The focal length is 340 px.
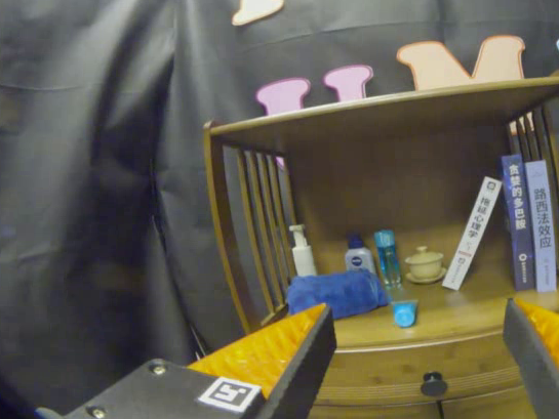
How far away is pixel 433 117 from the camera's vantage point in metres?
0.52

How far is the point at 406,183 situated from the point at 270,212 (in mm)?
322

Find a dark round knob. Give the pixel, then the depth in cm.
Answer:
[433, 384], 38.4 cm

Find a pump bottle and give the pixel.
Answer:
[302, 252]

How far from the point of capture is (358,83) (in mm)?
806

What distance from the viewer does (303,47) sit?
84.5cm

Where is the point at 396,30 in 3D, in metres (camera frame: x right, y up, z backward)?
(0.278, 0.569, -0.762)

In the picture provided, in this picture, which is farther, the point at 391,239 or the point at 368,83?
the point at 368,83

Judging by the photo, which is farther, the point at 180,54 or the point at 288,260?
the point at 180,54

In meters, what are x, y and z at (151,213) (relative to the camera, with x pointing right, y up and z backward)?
(-0.357, -0.020, -0.871)

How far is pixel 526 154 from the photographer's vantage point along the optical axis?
0.53m

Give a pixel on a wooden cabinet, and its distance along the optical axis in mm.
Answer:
(411, 208), 732 mm

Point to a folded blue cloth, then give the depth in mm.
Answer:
(333, 295), 558 mm

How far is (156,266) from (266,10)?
881 millimetres

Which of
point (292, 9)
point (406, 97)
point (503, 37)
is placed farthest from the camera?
point (292, 9)

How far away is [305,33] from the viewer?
0.84 m

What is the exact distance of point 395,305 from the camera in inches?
19.78

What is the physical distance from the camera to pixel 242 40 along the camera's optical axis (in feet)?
2.95

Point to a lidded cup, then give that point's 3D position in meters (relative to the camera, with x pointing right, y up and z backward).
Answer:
(426,264), at (0.289, -0.135, -0.628)

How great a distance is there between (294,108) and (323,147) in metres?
0.20

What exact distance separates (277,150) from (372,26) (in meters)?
0.50

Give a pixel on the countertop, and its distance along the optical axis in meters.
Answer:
(463, 310), 0.462 meters

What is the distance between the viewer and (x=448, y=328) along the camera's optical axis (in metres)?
0.42
